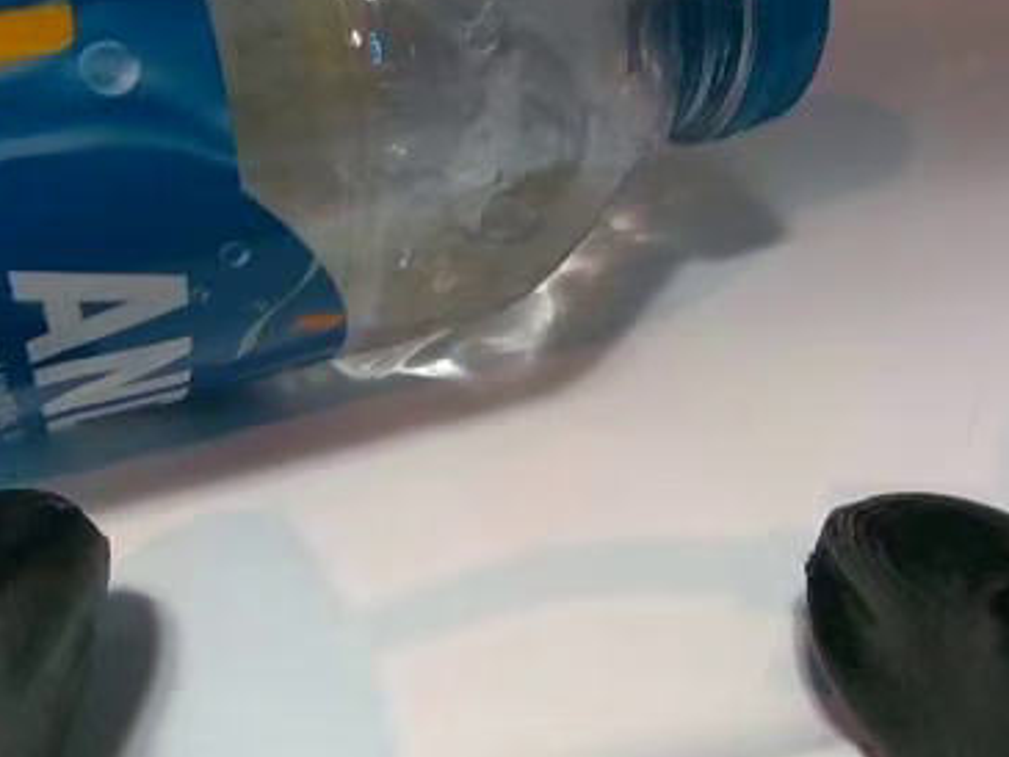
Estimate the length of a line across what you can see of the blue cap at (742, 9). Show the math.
True size: about 1.9 cm
Edge pixels: (653, 18), (829, 1)
Size in pixels = sqrt((829 - 653)^2 + (18 - 1)^2) = 177 px
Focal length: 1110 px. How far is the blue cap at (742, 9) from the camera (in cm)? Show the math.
Distance from the camera = focal length * true size / size in pixels = 1110 * 1.9 / 177 = 11.9 cm
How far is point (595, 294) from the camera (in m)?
0.154
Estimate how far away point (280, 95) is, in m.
0.104
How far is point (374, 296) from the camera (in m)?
0.119
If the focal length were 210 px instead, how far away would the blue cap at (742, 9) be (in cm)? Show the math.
Distance from the camera = focal length * true size / size in pixels = 210 * 1.9 / 177 = 2.3 cm
